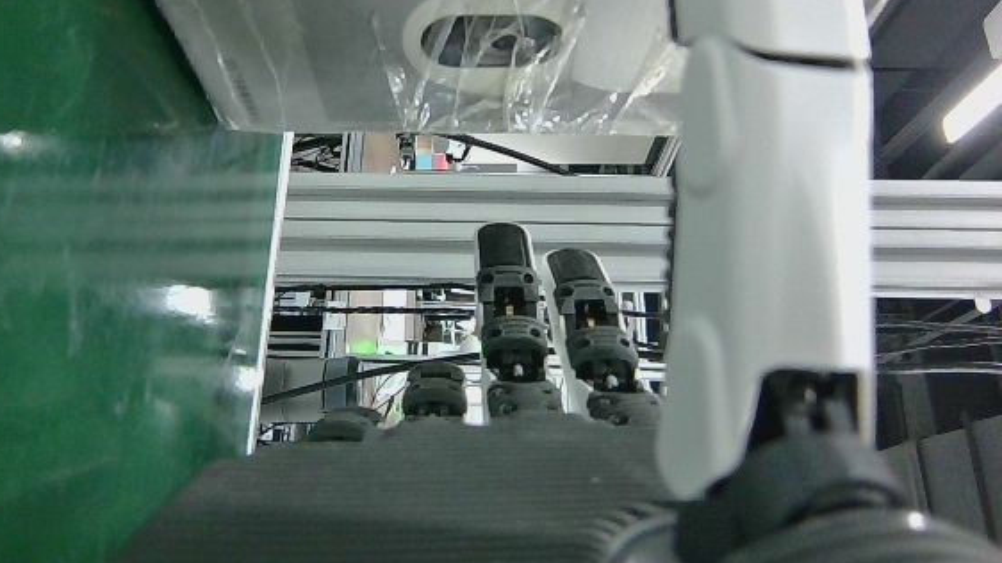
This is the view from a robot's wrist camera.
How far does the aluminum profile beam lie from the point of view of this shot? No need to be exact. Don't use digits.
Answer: Forty-five centimetres.
